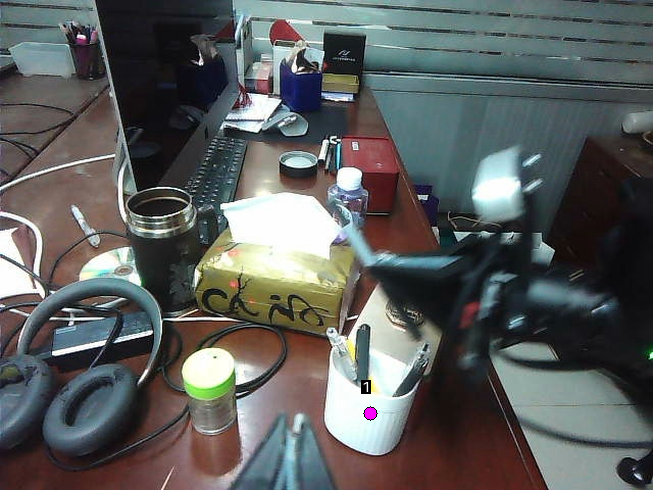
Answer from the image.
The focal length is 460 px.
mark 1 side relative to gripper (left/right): right
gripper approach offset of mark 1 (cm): 25
